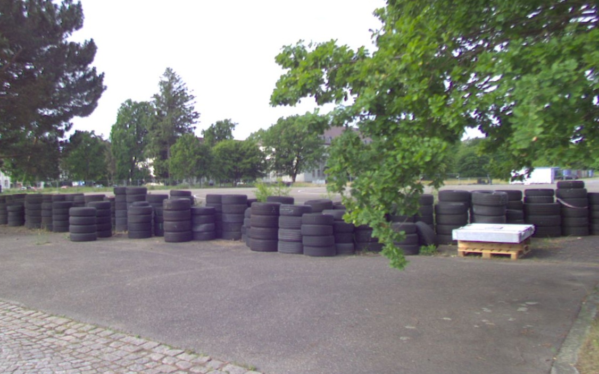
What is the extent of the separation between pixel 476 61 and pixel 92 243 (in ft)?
33.9

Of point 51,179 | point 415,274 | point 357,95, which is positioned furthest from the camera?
point 51,179

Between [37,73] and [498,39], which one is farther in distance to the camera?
[37,73]

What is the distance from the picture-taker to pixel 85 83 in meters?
22.6

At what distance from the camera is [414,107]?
4.75 metres

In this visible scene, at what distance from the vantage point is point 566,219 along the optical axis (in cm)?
1331

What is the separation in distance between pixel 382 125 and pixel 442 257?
6.49m

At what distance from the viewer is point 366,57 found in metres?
5.81

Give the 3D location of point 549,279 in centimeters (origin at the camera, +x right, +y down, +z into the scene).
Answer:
(356, 130, 840)

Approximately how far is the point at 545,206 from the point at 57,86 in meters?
17.2

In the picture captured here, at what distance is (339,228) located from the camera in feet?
35.4

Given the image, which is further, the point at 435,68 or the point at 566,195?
the point at 566,195

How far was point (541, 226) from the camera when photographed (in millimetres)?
12982

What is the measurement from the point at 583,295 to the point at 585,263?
278 cm

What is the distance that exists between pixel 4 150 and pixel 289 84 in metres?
21.7

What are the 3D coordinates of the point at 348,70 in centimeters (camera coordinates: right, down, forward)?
(49, -119, 568)

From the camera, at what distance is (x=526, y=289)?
7.62m

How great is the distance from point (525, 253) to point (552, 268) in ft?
2.50

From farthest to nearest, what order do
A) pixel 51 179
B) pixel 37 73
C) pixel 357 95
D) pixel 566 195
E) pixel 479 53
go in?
1. pixel 51 179
2. pixel 37 73
3. pixel 566 195
4. pixel 357 95
5. pixel 479 53

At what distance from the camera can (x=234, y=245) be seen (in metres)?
12.8

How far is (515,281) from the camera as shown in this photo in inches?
323

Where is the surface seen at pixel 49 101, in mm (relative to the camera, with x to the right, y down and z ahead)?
(-8626, -2886, 17277)

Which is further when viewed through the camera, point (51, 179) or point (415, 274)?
point (51, 179)
